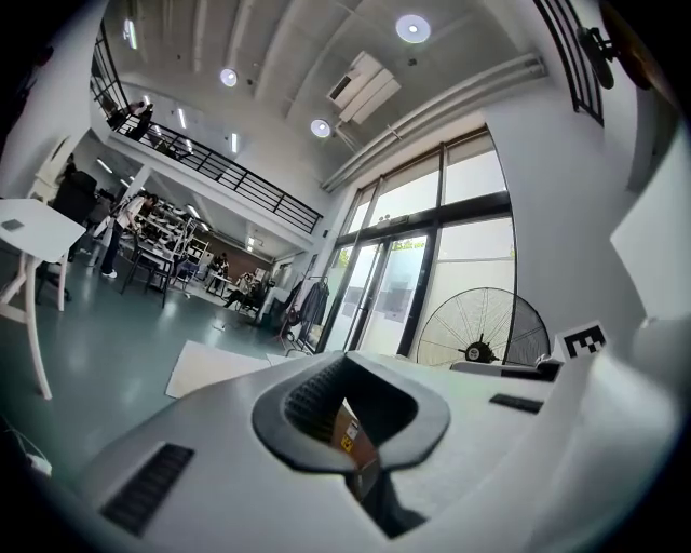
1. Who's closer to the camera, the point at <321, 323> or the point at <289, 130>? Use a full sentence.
Looking at the point at <321, 323> and the point at <289, 130>, the camera sits closer to the point at <321, 323>.
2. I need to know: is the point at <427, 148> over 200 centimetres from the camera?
Yes.
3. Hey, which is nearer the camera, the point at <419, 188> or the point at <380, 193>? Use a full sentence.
Of the point at <419, 188> and the point at <380, 193>, the one in front from the camera's view is the point at <419, 188>.
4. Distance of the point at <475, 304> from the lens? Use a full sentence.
The point at <475, 304> lies at roughly 87 centimetres from the camera.
